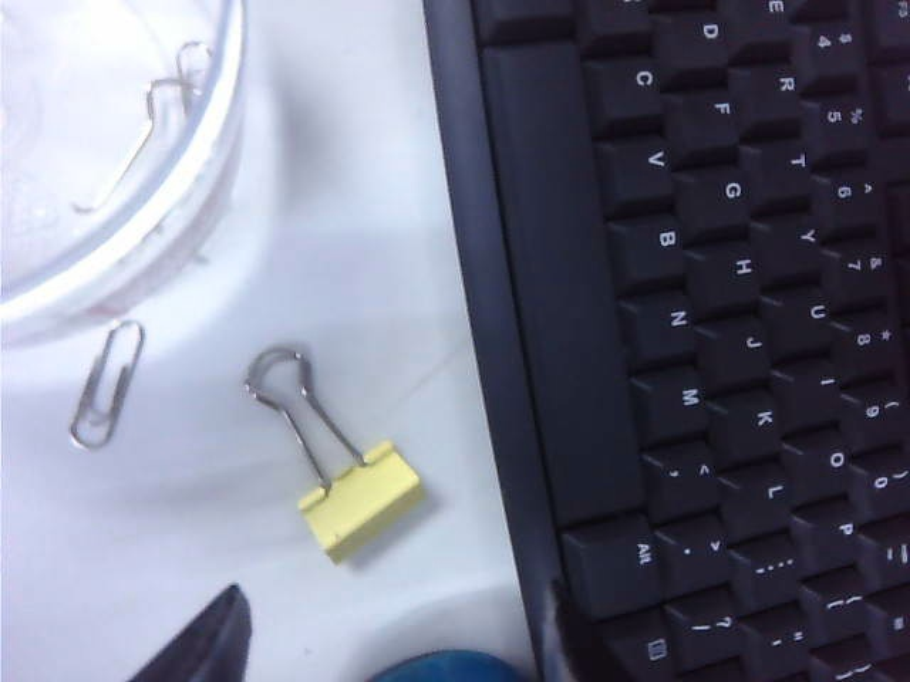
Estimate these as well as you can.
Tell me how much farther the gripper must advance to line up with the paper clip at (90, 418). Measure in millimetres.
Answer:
45 mm
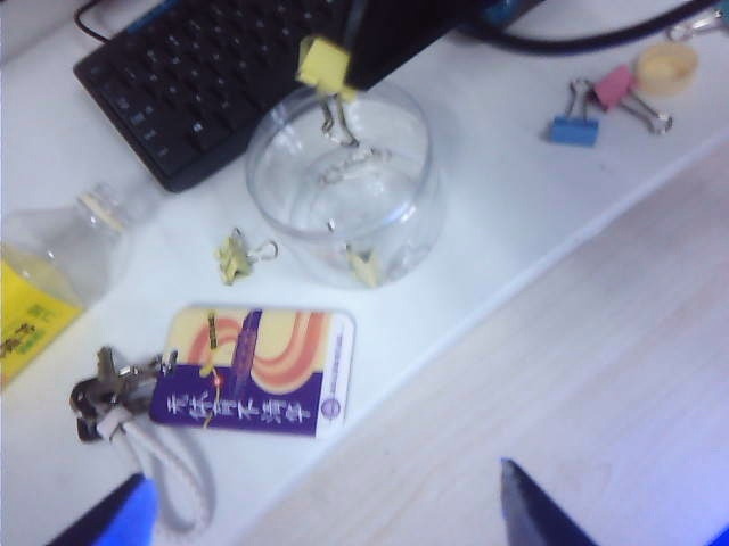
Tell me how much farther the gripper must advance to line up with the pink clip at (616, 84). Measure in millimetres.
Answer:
263 mm
